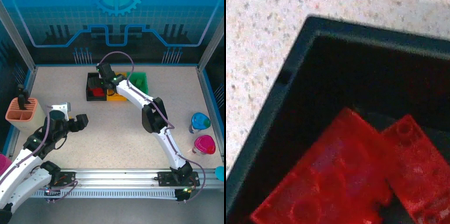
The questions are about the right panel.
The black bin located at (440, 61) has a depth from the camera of 14.3cm.
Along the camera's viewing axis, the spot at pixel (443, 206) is 16.8cm out.
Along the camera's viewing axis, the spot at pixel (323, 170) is 14.5cm out.
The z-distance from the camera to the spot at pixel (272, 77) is 26.2cm.
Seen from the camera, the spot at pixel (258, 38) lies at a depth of 28.3cm.
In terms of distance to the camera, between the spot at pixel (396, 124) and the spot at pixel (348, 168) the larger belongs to the spot at pixel (396, 124).
